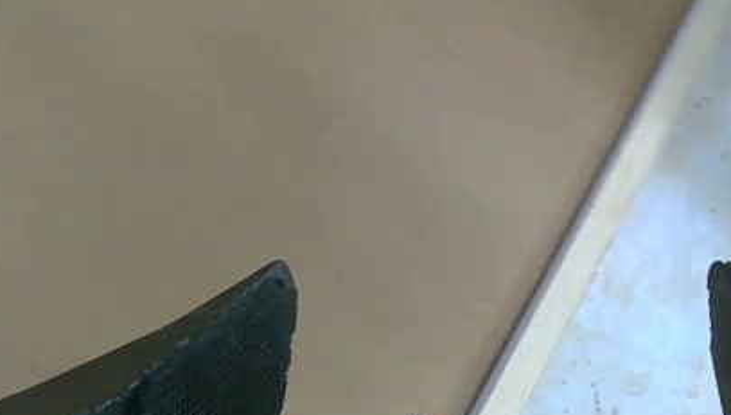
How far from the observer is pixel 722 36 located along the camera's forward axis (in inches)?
13.07

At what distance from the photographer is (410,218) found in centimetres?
30.0

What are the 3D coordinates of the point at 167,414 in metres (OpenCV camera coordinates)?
(-0.022, 0.024, 0.097)

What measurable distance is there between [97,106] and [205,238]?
5.7 cm

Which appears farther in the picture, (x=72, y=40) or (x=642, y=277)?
(x=642, y=277)

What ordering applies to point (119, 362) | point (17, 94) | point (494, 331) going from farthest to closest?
1. point (494, 331)
2. point (17, 94)
3. point (119, 362)

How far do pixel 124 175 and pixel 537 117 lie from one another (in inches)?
6.16

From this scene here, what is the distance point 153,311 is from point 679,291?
0.210 meters

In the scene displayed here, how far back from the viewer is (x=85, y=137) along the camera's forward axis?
0.922 ft

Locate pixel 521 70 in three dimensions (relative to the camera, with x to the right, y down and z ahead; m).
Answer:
(0.065, -0.056, 0.312)

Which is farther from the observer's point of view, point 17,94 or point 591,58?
point 591,58

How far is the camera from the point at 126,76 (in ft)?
0.933

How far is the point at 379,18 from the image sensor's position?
302 millimetres

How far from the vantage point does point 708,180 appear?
0.327 m

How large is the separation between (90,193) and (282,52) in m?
0.081

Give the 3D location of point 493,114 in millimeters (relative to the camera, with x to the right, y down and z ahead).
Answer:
(52, -38, 309)

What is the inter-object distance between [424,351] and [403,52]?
115 mm

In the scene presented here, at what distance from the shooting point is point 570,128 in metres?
0.314

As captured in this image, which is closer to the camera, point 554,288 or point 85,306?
point 85,306

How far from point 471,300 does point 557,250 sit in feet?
0.139

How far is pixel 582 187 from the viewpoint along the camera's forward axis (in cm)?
31.5

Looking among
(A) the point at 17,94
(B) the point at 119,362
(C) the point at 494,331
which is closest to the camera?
(B) the point at 119,362

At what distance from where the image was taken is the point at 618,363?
31.4 centimetres
